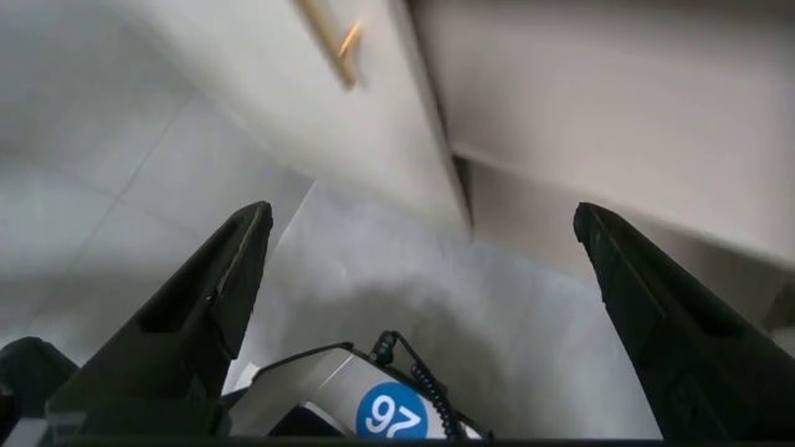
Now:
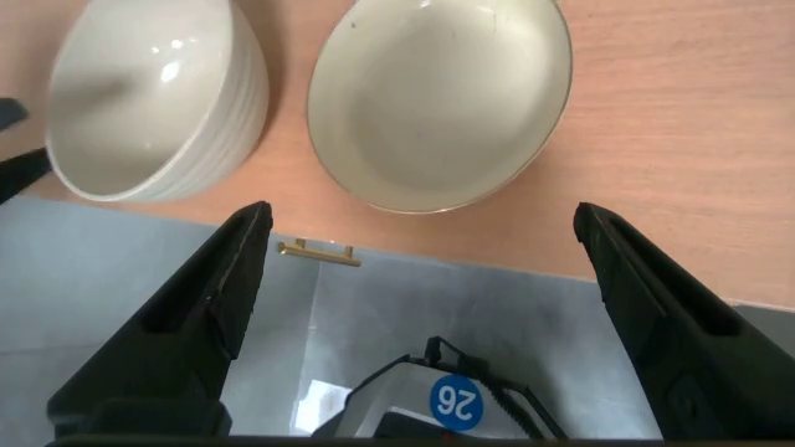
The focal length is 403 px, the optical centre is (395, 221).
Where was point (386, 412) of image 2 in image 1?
[298, 407]
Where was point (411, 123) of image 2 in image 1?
out of view
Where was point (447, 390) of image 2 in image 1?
[385, 401]
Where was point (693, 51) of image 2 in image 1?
out of view
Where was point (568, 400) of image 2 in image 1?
out of view
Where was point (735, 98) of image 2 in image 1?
out of view
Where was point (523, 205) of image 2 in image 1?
out of view
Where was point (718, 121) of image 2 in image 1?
out of view
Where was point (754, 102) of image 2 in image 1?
out of view
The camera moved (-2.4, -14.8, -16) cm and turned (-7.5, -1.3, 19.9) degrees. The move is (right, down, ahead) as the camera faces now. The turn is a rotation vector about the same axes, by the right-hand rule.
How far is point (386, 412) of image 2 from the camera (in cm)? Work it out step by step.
Same point in image 1: (298, 407)
Lens distortion: small
Without the rotation = (298, 407) rotated by (7.5, 1.3, -19.9) degrees = (369, 365)
Shift in y = 365 − 412 = -47 px
Pixels from centre = 365 − 221 = 144 px
Depth = (focal length × move down − pixels from centre × move ahead) / shift = (403 × (-14.8) − 144 × (-16)) / (-47) = (-5964.4 − (-2304)) / (-47) = -3660.4 / (-47) = 77.9 cm
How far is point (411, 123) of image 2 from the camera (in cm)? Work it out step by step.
Same point in image 1: out of view, so can't triangulate
Depth ≈ 22.8 cm
